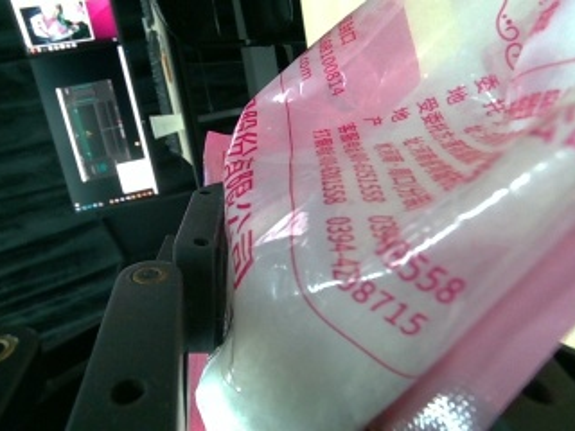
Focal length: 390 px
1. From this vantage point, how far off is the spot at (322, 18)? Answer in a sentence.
Measured from the camera, the spot at (322, 18) is 0.46 meters away.
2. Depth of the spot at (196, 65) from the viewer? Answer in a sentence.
In this image, the depth of the spot at (196, 65) is roughly 2.48 meters.
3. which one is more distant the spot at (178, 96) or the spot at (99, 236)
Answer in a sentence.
Between the spot at (178, 96) and the spot at (99, 236), the more distant from the lens is the spot at (99, 236).
